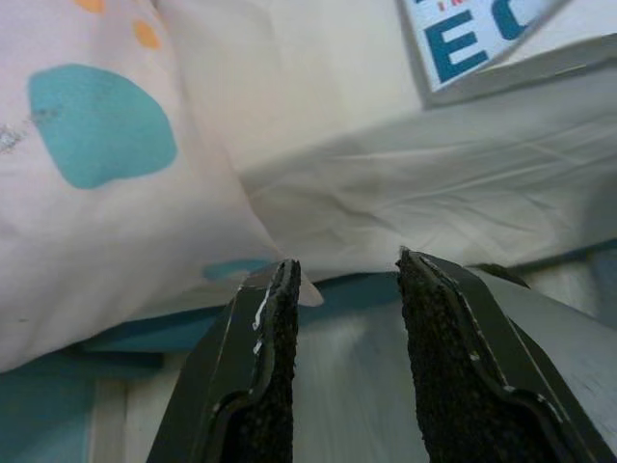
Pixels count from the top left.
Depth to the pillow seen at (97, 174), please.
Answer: 0.146 m.
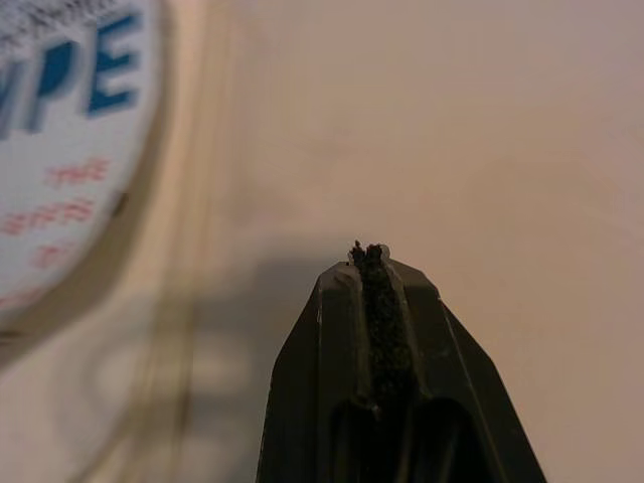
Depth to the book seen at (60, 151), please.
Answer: 0.144 m.
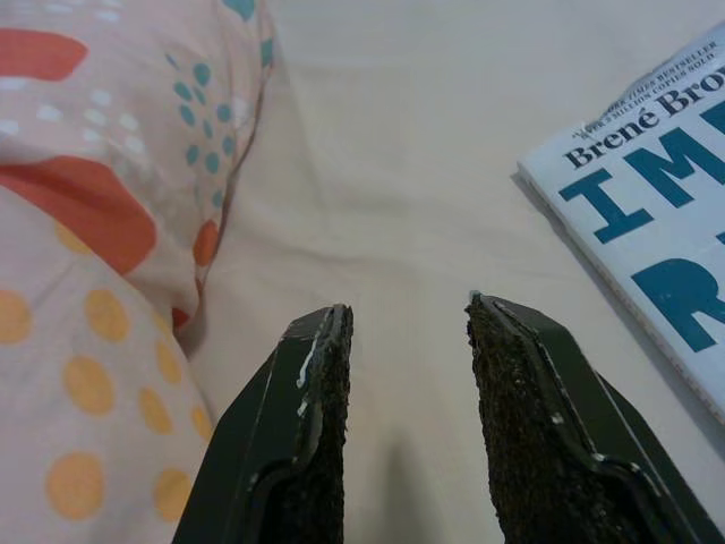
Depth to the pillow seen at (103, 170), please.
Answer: 0.180 m.
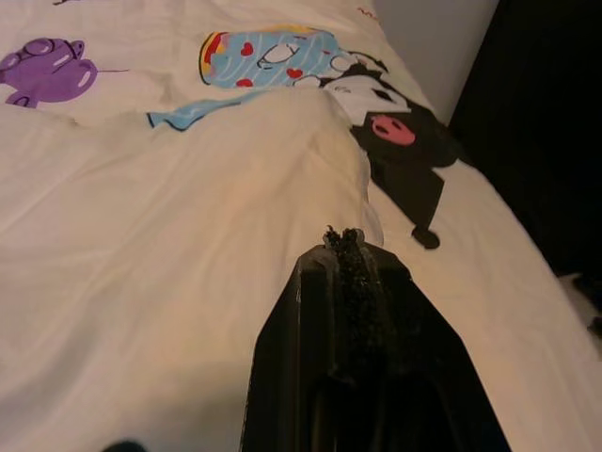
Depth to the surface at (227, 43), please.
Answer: 0.365 m.
